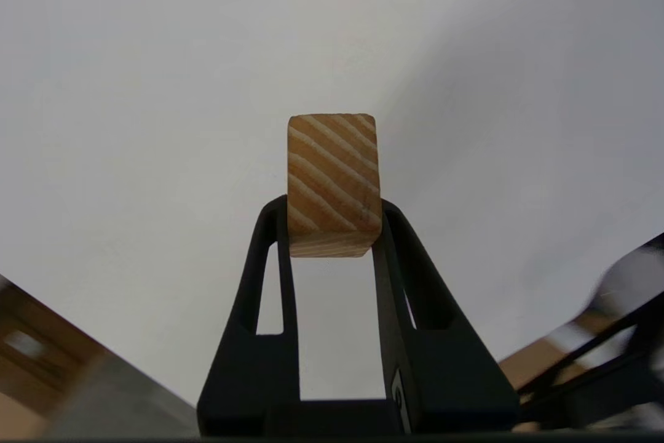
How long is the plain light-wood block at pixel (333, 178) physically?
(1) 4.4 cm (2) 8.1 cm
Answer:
(1) 4.4 cm
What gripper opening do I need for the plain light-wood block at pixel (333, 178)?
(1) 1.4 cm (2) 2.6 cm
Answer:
(2) 2.6 cm
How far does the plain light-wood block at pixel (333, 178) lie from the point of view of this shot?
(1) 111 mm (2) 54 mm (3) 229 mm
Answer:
(1) 111 mm
